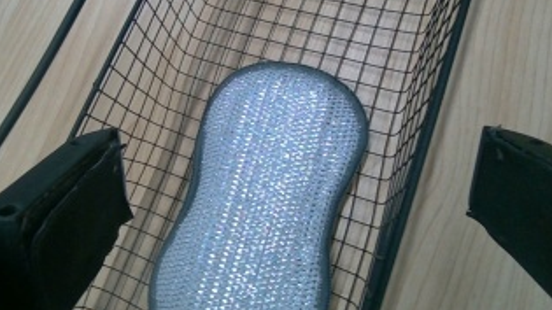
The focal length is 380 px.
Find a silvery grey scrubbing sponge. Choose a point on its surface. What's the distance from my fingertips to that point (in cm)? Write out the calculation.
Where the fingertips would meet: at (288, 146), depth ~ 11.4 cm
Silvery grey scrubbing sponge: at (270, 200), depth ~ 20.2 cm
Ahead = object depth - fingertip depth = 20.2 - 11.4 = 8.8 cm
Right of the fingertips ~ -0.2 cm
Down from the fingertips ~ 3.5 cm
Distance = sqrt(ahead**2 + right**2 + down**2) = sqrt(8.8**2 + (-0.2)**2 + 3.5**2) = 9.5 cm
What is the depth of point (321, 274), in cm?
18.9
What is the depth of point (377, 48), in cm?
23.8
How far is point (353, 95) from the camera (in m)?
0.21
